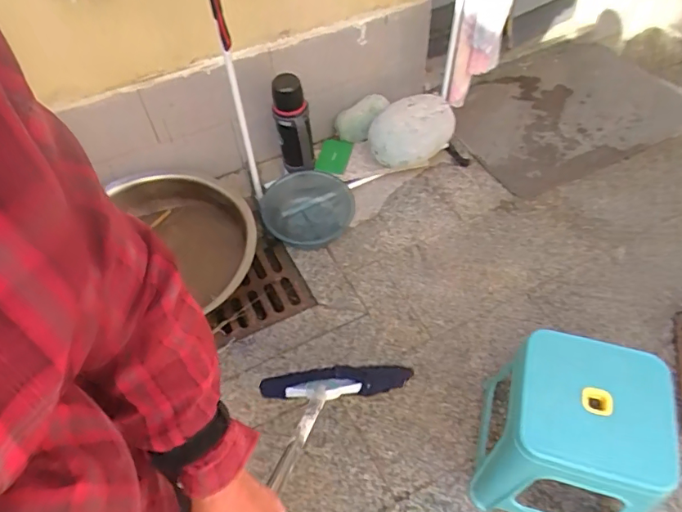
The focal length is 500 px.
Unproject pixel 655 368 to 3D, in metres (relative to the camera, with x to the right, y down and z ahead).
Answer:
(0.571, 0.204, 0.900)

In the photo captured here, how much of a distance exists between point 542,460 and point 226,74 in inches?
45.84

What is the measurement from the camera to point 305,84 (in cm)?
157.4

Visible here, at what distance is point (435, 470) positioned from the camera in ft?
3.669

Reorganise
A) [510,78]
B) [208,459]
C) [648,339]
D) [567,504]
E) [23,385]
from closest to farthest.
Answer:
[23,385] < [208,459] < [567,504] < [648,339] < [510,78]

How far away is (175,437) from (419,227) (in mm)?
1244

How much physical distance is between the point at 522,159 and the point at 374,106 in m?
0.536

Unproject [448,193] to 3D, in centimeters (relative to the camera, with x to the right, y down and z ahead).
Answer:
(35.1, -20.4, 162.0)

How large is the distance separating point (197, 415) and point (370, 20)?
4.431ft

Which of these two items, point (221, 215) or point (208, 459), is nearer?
point (208, 459)

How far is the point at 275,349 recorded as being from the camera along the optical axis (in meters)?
1.351

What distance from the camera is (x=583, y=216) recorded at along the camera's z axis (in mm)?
1517

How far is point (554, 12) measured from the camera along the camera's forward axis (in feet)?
5.942

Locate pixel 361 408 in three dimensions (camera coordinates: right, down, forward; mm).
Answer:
(49, 377, 1224)

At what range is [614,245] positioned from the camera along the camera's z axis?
145.1 cm

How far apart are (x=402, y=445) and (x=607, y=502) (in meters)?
0.446

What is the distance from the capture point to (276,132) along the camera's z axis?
1478 millimetres

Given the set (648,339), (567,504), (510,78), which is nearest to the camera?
(567,504)

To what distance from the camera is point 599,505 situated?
1061mm

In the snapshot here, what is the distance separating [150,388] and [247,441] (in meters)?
0.123

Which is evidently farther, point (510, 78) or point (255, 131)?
point (510, 78)

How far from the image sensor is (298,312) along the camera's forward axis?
4.628ft

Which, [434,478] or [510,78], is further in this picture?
[510,78]
